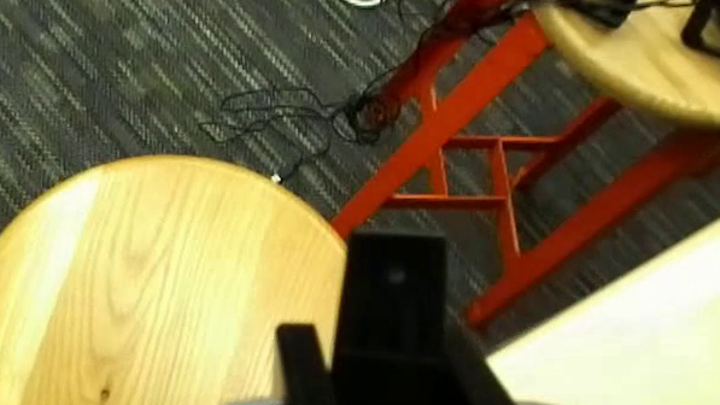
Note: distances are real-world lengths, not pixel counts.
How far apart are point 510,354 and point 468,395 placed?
24.4 centimetres

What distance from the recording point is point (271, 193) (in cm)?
74.5

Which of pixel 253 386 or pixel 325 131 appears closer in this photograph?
pixel 253 386

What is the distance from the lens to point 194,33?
5.327ft

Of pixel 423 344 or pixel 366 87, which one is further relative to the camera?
pixel 366 87

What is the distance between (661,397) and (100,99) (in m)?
1.282

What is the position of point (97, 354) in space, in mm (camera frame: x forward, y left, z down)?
(640, 197, 114)

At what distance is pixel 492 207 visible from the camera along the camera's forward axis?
4.711ft

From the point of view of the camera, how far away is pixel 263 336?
0.691 meters

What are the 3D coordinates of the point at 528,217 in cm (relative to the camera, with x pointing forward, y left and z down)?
(163.7, -29.2, 3.0)

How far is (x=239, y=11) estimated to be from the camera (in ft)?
5.493

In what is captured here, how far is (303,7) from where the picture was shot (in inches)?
67.81

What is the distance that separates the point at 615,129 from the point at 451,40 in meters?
0.535

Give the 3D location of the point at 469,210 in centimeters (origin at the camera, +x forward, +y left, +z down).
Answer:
(144.6, -16.8, 1.5)

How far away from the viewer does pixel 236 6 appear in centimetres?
167.5

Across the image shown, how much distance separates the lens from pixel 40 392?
61.5 centimetres

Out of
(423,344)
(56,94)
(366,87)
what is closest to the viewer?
(423,344)

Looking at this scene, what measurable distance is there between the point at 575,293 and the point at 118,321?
1.127 meters

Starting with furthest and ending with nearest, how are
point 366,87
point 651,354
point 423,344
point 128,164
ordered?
point 366,87
point 128,164
point 651,354
point 423,344

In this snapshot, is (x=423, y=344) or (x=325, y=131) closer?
(x=423, y=344)

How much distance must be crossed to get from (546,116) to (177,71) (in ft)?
2.306

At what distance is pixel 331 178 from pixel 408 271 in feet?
4.666

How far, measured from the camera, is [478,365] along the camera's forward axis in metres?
0.153
